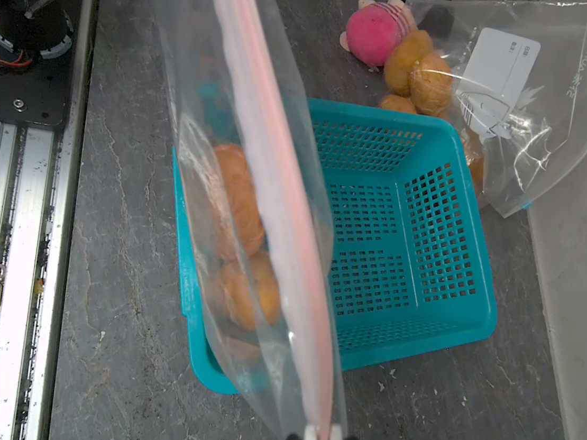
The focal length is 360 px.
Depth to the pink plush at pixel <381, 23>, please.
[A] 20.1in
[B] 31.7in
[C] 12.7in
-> A
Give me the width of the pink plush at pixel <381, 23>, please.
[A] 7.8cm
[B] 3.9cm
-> A
